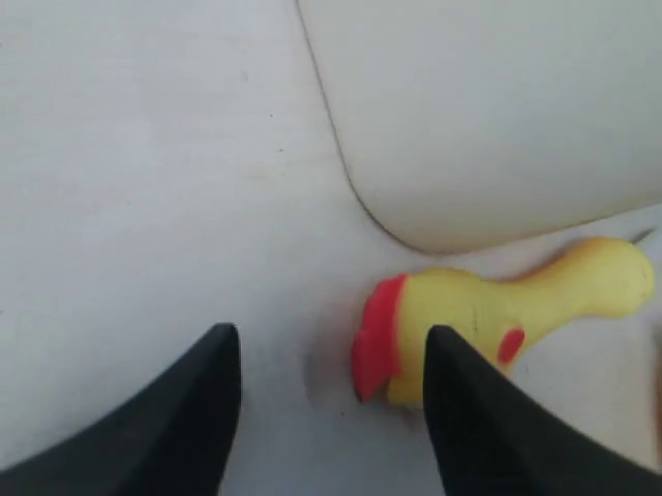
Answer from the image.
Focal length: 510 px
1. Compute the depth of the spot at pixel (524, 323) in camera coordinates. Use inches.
roughly 7.8 in
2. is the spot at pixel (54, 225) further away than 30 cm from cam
no
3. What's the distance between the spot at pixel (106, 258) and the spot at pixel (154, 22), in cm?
roughly 9.2 cm
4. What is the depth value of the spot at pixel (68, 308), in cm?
roughly 14.5 cm
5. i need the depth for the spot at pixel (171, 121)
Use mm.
roughly 180 mm
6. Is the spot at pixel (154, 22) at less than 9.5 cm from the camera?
no
